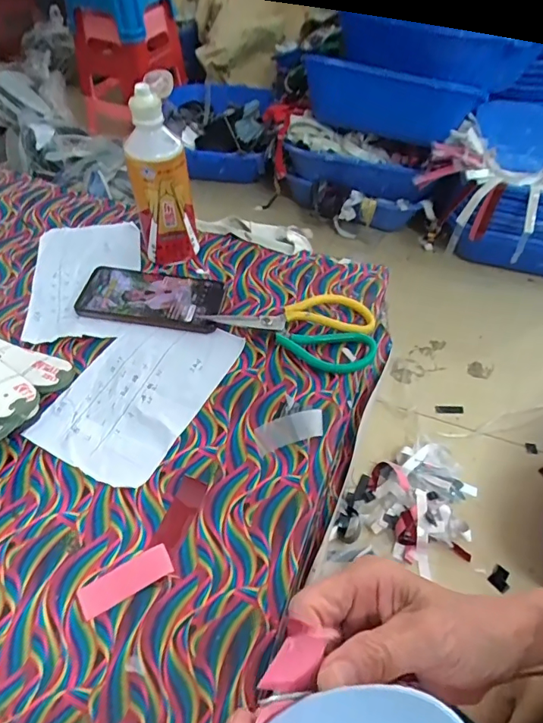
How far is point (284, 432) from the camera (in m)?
0.444
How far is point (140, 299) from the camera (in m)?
0.545
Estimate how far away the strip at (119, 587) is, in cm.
36.5
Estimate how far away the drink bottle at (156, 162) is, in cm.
54.5
